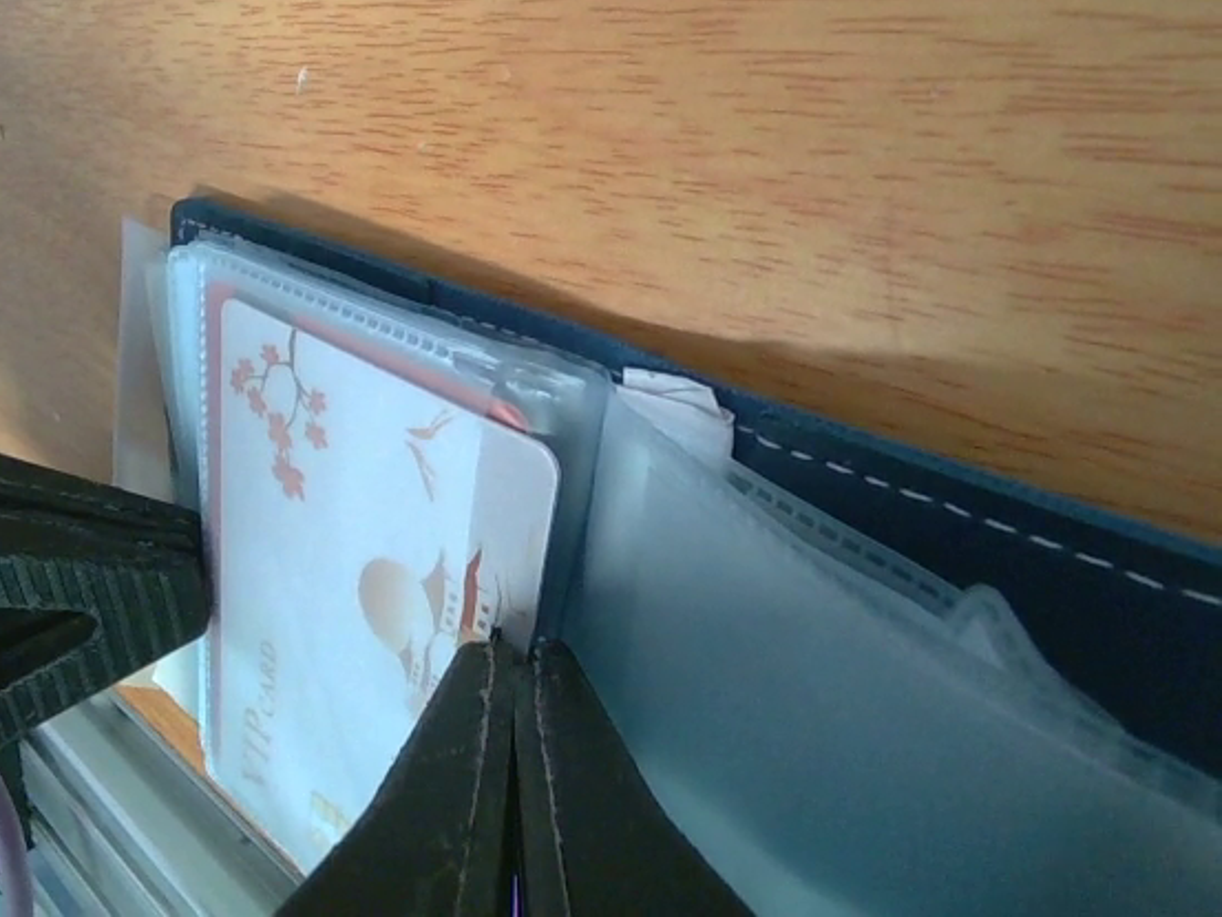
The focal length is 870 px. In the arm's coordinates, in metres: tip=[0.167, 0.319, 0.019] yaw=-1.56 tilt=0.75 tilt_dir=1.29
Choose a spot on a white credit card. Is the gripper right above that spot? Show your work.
White credit card: at (378, 513)
Where the gripper would land: (572, 650)
Error right in the image ~ -0.019 m
Error up in the image ~ 0.016 m
Image right, in the arm's axes = (cos(yaw), sin(yaw)) = (cos(-1.56), sin(-1.56)) = (0.011, -1.000)
Image up, in the arm's axes = (-sin(yaw), cos(yaw)) = (1.000, 0.011)
Move = error right * image right + error up * image up = -0.019 * (0.011, -1.000) + 0.016 * (1.000, 0.011) = (0.016, 0.019) m
New position = tip + move = (0.167, 0.319) + (0.016, 0.019) = (0.183, 0.338) m
Distance to move = sqrt(0.016**2 + 0.019**2) = 0.025 m
Lined up (within 0.02 m)? 0.025 >= 0.02, so no
